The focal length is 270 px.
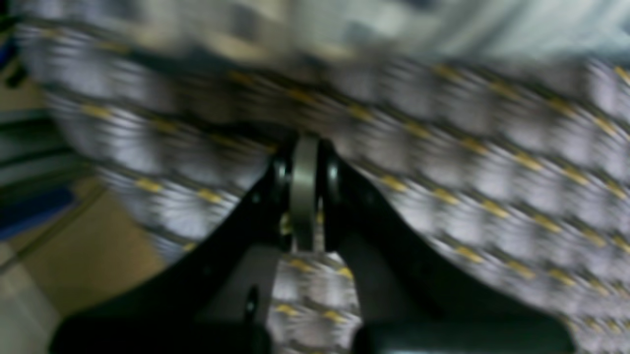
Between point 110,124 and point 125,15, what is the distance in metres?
0.04

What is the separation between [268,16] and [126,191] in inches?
4.00

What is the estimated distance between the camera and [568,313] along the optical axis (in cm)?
15.1

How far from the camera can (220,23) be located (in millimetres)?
110

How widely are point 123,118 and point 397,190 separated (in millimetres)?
129

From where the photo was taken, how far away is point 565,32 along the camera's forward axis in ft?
0.36

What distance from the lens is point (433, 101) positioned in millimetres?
119

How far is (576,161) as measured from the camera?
4.97 inches

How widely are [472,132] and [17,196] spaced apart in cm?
35.4

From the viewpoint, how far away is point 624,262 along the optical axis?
14.2 cm

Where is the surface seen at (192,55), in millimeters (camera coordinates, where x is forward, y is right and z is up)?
(113, -52, 51)

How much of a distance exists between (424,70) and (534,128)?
59mm

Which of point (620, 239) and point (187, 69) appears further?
point (620, 239)

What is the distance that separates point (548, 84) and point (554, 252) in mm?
86

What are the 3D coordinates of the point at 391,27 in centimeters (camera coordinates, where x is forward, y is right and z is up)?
(11.1, 3.1, 6.2)

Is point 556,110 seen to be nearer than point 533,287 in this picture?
Yes

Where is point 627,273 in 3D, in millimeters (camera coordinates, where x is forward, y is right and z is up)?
(145, 172, -53)

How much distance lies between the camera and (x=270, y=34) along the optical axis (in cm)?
11.1

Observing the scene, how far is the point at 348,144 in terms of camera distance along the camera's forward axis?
0.12m

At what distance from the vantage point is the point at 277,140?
12.2 centimetres
